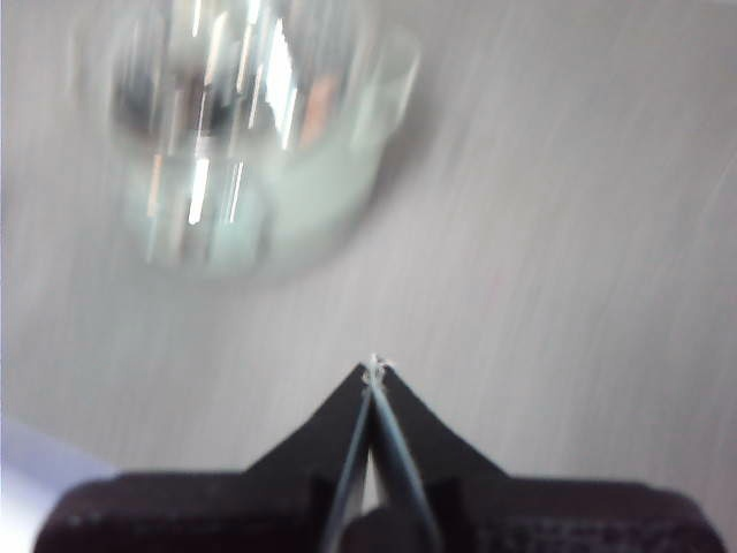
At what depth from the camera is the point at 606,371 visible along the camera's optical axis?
420 millimetres

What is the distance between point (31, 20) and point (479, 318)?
0.733m

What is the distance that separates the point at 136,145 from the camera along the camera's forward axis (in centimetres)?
38.7

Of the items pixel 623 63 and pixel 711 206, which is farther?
pixel 623 63

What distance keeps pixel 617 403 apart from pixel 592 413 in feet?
0.072

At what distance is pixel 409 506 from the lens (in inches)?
3.28

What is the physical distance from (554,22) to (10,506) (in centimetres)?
74.3

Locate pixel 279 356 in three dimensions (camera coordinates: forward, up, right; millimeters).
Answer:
(444, -70, -84)

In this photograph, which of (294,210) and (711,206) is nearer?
(294,210)

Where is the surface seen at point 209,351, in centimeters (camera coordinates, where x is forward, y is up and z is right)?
(44.8, -6.6, -14.5)

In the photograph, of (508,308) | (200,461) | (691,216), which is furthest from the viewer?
(691,216)

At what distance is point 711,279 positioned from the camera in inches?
17.98

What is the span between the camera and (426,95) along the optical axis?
599 millimetres

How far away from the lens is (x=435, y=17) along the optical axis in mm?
665

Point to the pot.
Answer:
(259,138)

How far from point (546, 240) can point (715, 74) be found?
0.313 meters

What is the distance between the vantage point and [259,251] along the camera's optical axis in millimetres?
447

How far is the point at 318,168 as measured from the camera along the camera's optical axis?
40.5cm
